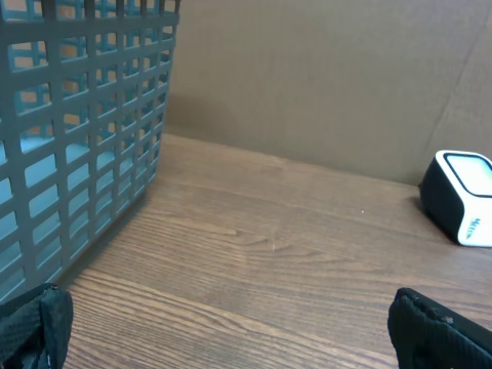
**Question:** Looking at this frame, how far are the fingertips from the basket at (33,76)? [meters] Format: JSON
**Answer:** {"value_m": 0.162}

